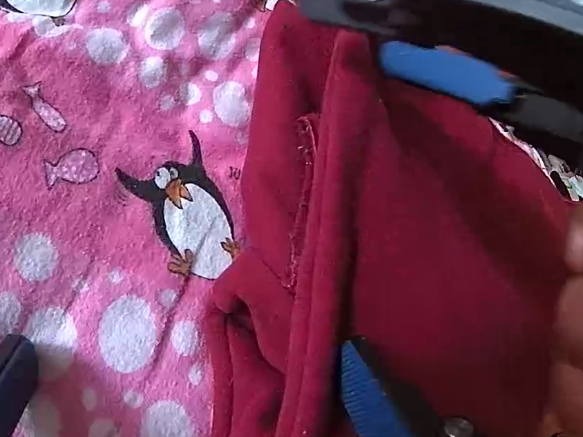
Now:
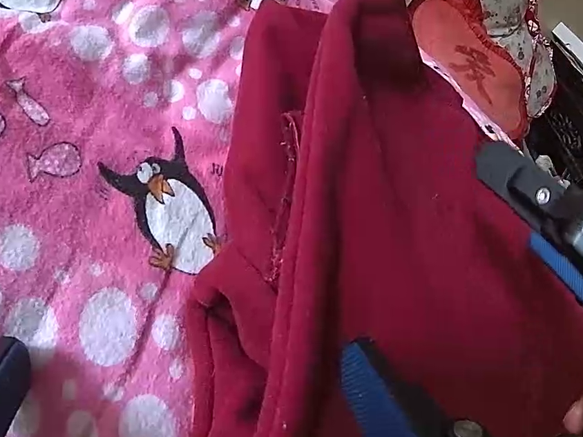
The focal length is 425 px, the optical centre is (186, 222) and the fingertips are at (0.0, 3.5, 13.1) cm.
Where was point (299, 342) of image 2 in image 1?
[316, 347]
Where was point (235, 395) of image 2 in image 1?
[256, 401]
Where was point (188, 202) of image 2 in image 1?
[206, 207]
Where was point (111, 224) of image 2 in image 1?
[129, 231]
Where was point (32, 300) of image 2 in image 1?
[50, 309]
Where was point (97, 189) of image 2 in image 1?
[115, 195]
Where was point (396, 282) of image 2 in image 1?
[408, 286]
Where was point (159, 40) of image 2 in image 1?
[175, 42]
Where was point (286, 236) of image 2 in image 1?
[304, 241]
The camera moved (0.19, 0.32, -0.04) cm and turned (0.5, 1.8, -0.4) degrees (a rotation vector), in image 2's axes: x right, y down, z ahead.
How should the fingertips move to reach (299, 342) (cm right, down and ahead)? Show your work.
Same point in image 1: (316, 347)
Lens distortion: too large to triangulate
Estimated depth ≈ 10.9 cm
Right of the camera ≈ 3.1 cm
Down from the camera ≈ 3.2 cm
Offset = (right, down, depth) − fingertips = (3.1, 3.2, 10.9) − (0.0, 3.5, 13.1) = (3.1, -0.3, -2.2) cm
Would the fingertips close on that exact spot? maybe
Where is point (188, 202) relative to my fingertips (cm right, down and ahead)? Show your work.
Same point in image 1: (206, 207)
Lens distortion: small
Corrected for the turn = (206, 207) rotated by (-0.5, -1.8, 0.4) degrees = (193, 211)
Disparity in y = 211 − 202 = 9 px, too small to triangulate
Estimated depth ≈ 16.3 cm
Right of the camera = (x − centre x) × depth / focal length = (188 − 186) × 16.3 / 425 = 0.1 cm
Down from the camera = (y − centre y) × depth / focal length = (202 − 222) × 16.3 / 425 = -0.8 cm
Offset = (right, down, depth) − fingertips = (0.1, -0.8, 16.3) − (0.0, 3.5, 13.1) = (0.1, -4.3, 3.2) cm
Would the fingertips close on that exact spot? no
